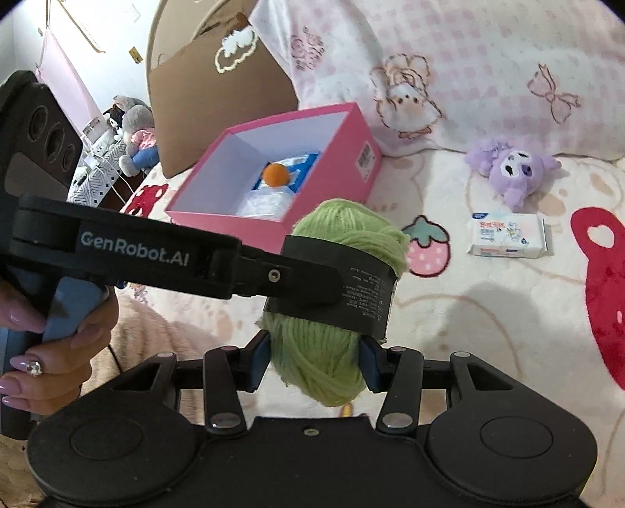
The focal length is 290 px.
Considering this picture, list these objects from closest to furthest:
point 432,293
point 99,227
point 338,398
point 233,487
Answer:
1. point 233,487
2. point 99,227
3. point 338,398
4. point 432,293

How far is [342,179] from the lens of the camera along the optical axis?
329 millimetres

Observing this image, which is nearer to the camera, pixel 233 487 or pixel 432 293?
pixel 233 487

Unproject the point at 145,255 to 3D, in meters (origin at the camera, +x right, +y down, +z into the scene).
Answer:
(-0.047, -0.004, 0.073)

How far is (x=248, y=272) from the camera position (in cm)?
10.2

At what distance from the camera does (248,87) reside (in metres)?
0.51

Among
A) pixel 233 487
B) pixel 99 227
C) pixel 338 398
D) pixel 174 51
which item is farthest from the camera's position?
pixel 174 51

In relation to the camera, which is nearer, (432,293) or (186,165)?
(432,293)

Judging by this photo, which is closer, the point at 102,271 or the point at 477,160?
the point at 102,271

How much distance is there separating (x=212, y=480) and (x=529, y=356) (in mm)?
256

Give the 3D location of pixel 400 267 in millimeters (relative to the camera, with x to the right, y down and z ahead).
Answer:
(47, -2, 146)

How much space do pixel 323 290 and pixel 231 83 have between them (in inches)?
24.00

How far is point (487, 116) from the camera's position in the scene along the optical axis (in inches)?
11.02

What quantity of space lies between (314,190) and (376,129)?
16.7cm

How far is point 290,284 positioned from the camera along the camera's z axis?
0.383ft

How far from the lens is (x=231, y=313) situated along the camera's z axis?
38.0 cm

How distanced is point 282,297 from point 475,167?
0.31 m

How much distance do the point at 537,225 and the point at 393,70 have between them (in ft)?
0.89

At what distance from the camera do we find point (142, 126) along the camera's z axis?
1076 mm

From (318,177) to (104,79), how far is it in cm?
163.3

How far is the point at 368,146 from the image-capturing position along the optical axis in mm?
361

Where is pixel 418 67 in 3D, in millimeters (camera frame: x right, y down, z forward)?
(144, -273, 301)

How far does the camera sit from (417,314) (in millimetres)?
267
